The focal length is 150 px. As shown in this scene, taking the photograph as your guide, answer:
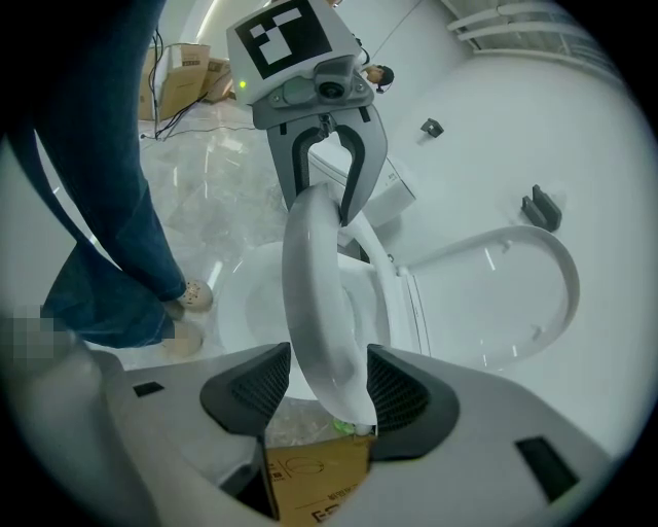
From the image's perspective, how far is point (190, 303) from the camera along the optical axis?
435mm

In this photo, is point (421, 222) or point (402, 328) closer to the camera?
point (402, 328)

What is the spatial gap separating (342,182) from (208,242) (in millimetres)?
697

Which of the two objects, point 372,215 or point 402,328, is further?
point 372,215

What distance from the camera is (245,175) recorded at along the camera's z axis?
0.874 meters

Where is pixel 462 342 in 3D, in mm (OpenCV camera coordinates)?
(370, 214, 329)

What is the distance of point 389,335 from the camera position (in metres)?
0.387

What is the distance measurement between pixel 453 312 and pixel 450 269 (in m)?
0.136

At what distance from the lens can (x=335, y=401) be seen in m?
0.087

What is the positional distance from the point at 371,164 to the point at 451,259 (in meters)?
0.480

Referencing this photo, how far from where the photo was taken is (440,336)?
38.0cm

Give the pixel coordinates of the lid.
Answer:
(514, 288)

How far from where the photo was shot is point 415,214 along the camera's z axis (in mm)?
912

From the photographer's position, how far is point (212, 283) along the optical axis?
1.776ft

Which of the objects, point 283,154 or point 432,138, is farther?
point 432,138

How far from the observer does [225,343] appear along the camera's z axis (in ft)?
0.611

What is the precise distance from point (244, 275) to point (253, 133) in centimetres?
167.1

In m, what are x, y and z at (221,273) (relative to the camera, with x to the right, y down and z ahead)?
(-0.462, 0.032, 0.581)
